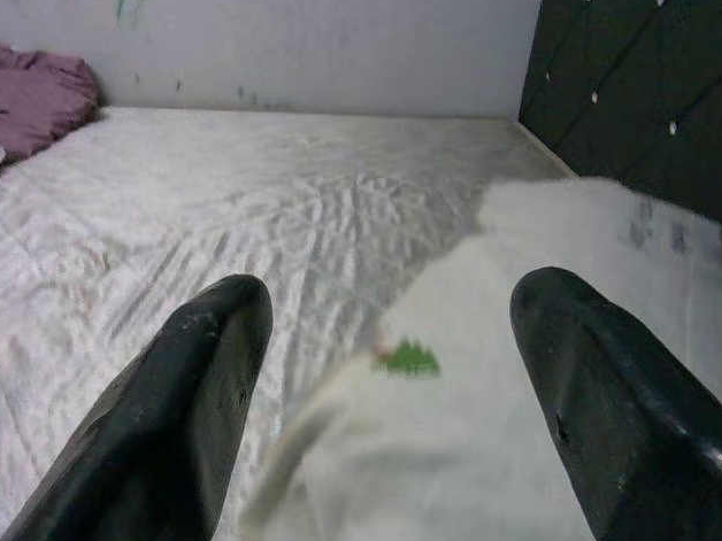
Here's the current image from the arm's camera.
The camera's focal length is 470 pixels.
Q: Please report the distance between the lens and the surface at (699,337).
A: The camera sees the surface at (699,337) at a depth of 356 mm.
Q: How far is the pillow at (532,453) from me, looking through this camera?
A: Relative to the camera, the pillow at (532,453) sits at a depth of 284 mm.
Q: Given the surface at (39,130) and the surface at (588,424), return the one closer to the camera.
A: In this photo, of the surface at (39,130) and the surface at (588,424), the one closer to the camera is the surface at (588,424).
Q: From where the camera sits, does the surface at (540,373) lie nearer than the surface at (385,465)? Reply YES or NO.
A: YES
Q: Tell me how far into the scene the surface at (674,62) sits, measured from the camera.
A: The surface at (674,62) is at a depth of 726 mm.
